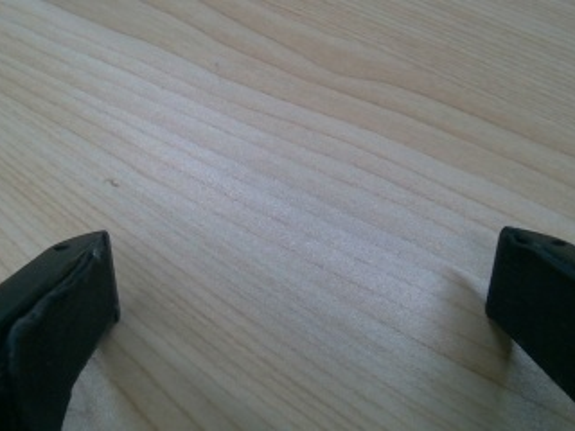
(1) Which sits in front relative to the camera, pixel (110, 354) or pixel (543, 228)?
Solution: pixel (110, 354)
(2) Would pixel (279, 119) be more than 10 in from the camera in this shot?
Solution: no
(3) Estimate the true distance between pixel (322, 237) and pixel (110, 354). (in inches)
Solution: roughly 2.4 in
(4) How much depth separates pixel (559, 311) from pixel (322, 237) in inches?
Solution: roughly 1.5 in
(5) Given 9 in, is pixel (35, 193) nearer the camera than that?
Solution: yes
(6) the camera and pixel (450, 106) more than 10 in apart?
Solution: no
